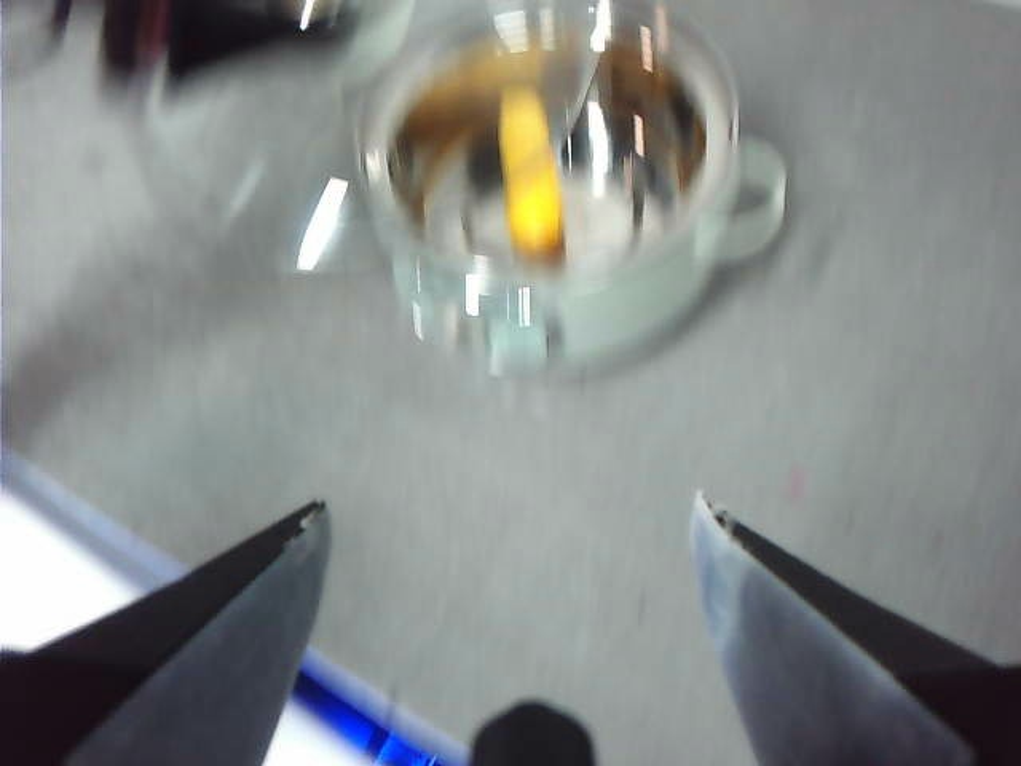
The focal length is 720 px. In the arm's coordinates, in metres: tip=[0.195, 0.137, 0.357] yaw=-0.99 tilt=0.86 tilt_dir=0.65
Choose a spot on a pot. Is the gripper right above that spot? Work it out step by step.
Pot: pixel (599, 294)
Where the gripper would land: (562, 687)
Error right in the picture ≈ 0.027 m
Error up in the picture ≈ 0.200 m
Picture right, in the arm's axes = (cos(yaw), sin(yaw)) = (cos(-0.99), sin(-0.99)) = (0.549, -0.836)
Picture up, in the arm's axes = (-sin(yaw), cos(yaw)) = (0.836, 0.549)
Move = error right * picture right + error up * picture up = 0.027 * (0.549, -0.836) + 0.200 * (0.836, 0.549) = (0.182, 0.087) m
Target = tip + move = (0.195, 0.137) + (0.182, 0.087) = (0.377, 0.224) m
Distance to move = sqrt(0.182^2 + 0.087^2) = 0.202 m
Lined up (within 0.02 m)? 0.202 >= 0.02, so no
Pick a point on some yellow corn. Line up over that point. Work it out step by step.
Yellow corn: pixel (530, 168)
Where the gripper would land: (562, 687)
Error right in the picture ≈ -0.014 m
Error up in the picture ≈ 0.324 m
Picture right, in the arm's axes = (cos(yaw), sin(yaw)) = (cos(-0.99), sin(-0.99)) = (0.549, -0.836)
Picture up, in the arm's axes = (-sin(yaw), cos(yaw)) = (0.836, 0.549)
Move = error right * picture right + error up * picture up = -0.014 * (0.549, -0.836) + 0.324 * (0.836, 0.549) = (0.263, 0.190) m
Target = tip + move = (0.195, 0.137) + (0.263, 0.190) = (0.458, 0.327) m
Distance to move = sqrt(0.263^2 + 0.190^2) = 0.324 m
Lined up before moving (within 0.02 m)? 0.324 >= 0.02, so no
